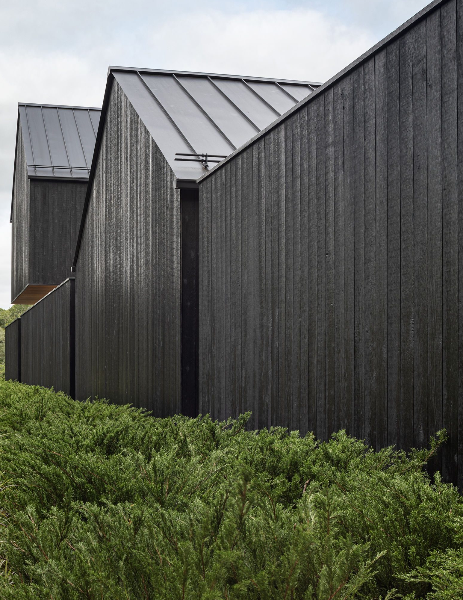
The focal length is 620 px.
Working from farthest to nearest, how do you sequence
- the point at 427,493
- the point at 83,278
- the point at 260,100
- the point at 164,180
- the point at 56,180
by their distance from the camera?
the point at 56,180, the point at 83,278, the point at 260,100, the point at 164,180, the point at 427,493

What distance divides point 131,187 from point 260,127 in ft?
6.88

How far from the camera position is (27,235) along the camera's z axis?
19.7m

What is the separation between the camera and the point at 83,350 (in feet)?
40.4

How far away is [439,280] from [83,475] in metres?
2.13

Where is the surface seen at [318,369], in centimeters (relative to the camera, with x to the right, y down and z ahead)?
(64, 51, 453)

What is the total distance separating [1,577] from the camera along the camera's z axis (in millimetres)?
2016

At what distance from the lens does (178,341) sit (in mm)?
6948

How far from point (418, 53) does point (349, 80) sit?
0.72m

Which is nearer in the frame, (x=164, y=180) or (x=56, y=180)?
(x=164, y=180)

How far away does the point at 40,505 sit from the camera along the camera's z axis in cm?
288

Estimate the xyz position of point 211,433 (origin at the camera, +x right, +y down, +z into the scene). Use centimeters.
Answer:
(-14, 92, 424)

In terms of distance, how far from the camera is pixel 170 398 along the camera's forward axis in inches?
284

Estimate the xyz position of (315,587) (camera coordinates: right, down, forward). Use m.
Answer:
(0.26, 0.88, 1.90)

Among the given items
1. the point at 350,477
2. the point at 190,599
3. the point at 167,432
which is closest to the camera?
the point at 190,599

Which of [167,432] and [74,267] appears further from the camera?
[74,267]

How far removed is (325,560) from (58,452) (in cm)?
192

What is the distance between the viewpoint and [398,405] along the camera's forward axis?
3667 mm

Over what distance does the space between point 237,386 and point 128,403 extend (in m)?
3.24

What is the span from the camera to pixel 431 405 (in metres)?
3.40

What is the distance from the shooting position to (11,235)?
27074 millimetres

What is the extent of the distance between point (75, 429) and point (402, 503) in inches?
92.0

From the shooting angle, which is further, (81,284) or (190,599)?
(81,284)
